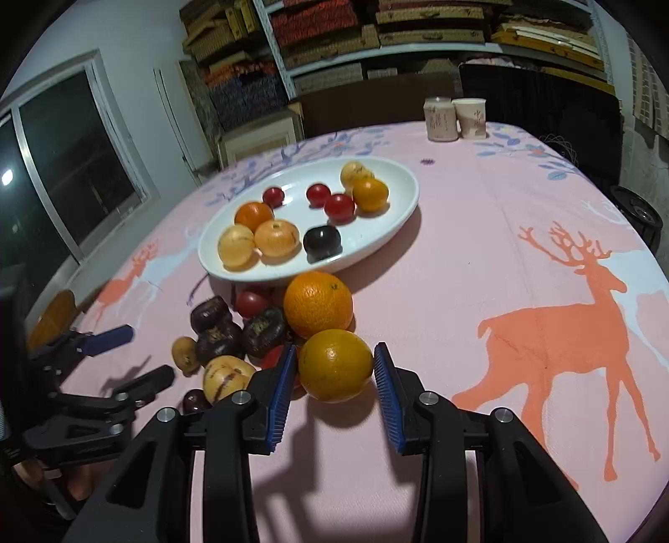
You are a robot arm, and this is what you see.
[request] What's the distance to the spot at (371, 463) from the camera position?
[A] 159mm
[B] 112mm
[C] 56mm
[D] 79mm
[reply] [B] 112mm
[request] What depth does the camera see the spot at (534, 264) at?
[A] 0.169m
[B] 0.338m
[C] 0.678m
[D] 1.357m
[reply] [A] 0.169m
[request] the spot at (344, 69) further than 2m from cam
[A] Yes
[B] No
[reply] [B] No
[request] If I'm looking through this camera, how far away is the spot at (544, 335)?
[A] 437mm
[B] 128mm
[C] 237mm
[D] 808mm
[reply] [B] 128mm
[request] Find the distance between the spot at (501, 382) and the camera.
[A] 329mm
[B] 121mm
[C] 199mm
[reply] [B] 121mm
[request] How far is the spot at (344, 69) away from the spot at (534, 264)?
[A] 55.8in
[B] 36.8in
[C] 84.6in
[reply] [A] 55.8in
